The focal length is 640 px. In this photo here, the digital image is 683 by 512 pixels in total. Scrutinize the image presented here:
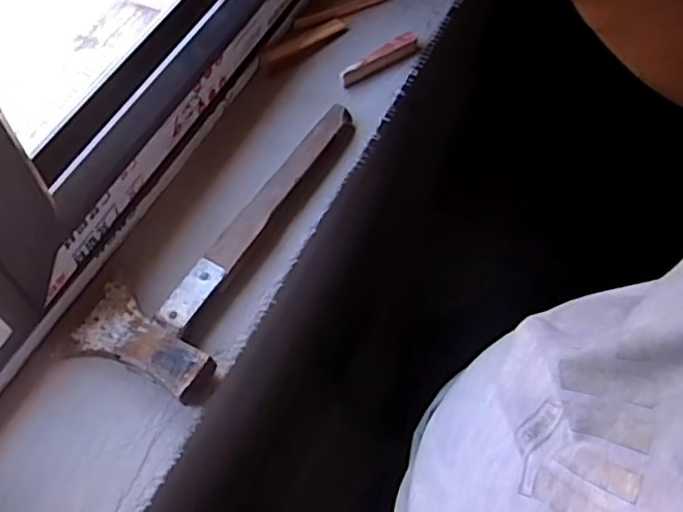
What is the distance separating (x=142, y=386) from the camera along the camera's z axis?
1.763 feet

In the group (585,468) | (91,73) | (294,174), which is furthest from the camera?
(91,73)

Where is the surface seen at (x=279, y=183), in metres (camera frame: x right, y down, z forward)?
(-0.061, -0.071, 0.622)

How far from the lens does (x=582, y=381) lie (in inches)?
15.75

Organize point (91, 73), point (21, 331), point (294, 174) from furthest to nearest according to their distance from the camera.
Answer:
point (91, 73) > point (294, 174) > point (21, 331)

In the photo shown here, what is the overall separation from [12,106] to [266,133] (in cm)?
28.1

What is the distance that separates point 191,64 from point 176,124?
0.058m

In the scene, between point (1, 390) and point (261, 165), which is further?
point (261, 165)

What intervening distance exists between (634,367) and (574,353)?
43mm

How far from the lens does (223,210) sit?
64.4 centimetres

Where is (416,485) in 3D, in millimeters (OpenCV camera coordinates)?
(59, 182, 510)

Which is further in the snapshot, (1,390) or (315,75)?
(315,75)

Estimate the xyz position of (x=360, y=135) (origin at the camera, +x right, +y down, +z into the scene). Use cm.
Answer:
(2.0, -13.0, 68.9)

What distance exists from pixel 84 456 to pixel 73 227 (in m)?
0.187

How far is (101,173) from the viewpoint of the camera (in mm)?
531

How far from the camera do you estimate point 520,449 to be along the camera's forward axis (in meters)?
0.415

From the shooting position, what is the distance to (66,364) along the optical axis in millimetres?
535

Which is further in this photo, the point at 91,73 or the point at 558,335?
the point at 91,73

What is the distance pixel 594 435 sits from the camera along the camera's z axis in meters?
0.394

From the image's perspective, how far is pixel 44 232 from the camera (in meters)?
0.491

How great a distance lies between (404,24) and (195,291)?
43.7 centimetres

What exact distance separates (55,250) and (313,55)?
1.259 feet

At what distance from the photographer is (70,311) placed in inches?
21.82
